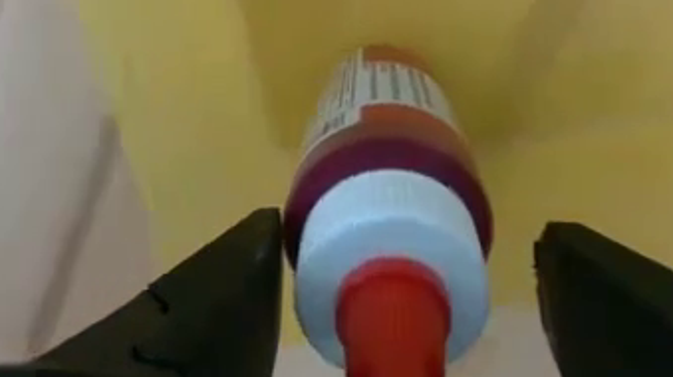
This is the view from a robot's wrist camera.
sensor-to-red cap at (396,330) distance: 72 mm.
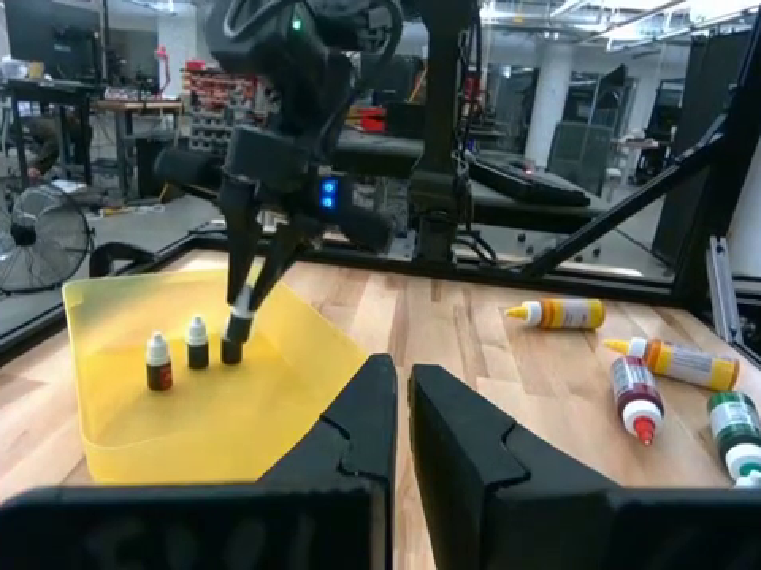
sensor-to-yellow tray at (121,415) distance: 416 mm.
